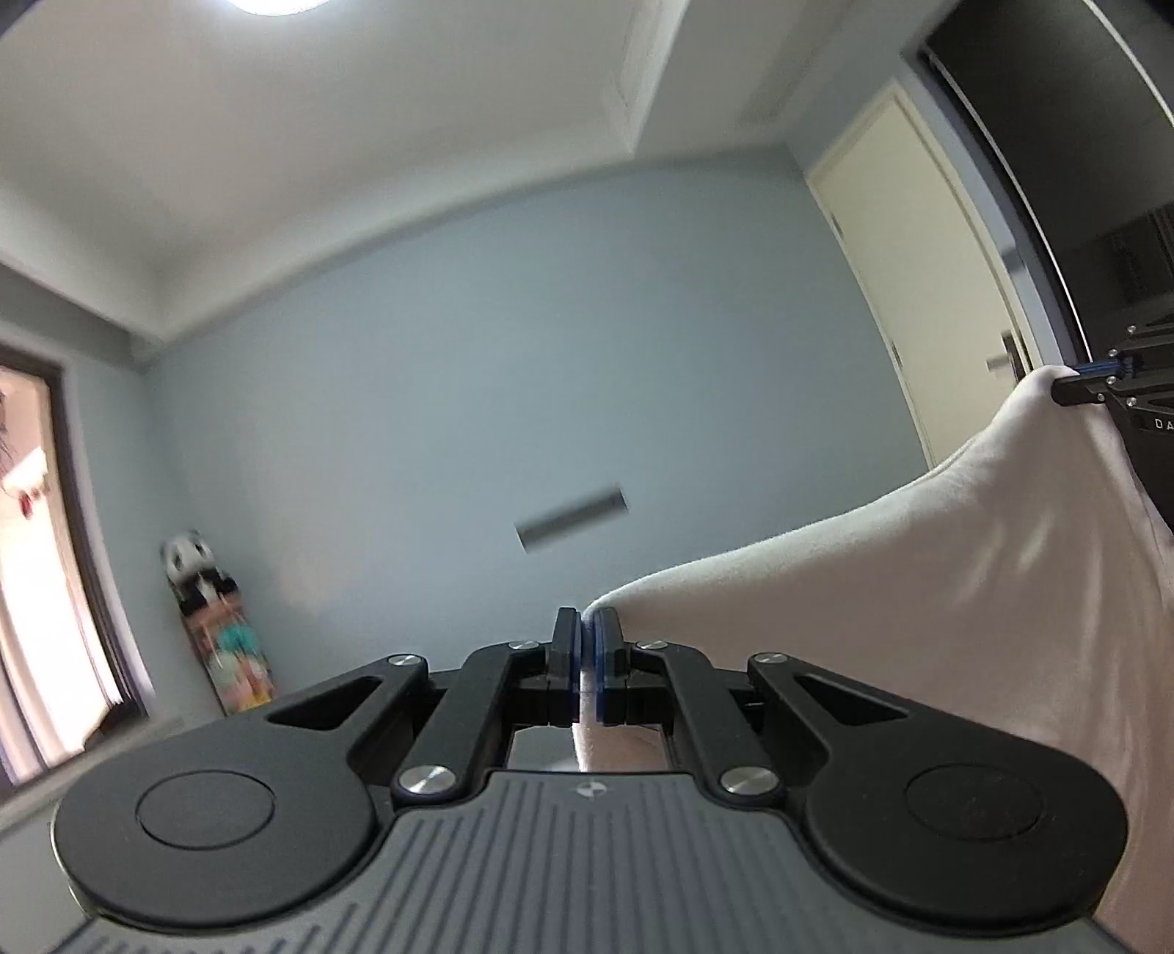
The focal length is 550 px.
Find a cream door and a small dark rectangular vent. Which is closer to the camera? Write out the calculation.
Cream door: pixel (932, 243), depth ≈ 163.6 cm
Small dark rectangular vent: pixel (571, 516), depth ≈ 207.3 cm
Depths: 163.6 < 207.3
Closer to the camera: cream door
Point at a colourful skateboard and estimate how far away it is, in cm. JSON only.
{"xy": [224, 646], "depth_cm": 172.9}
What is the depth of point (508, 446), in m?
2.07
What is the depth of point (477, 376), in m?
2.08
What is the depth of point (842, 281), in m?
2.21
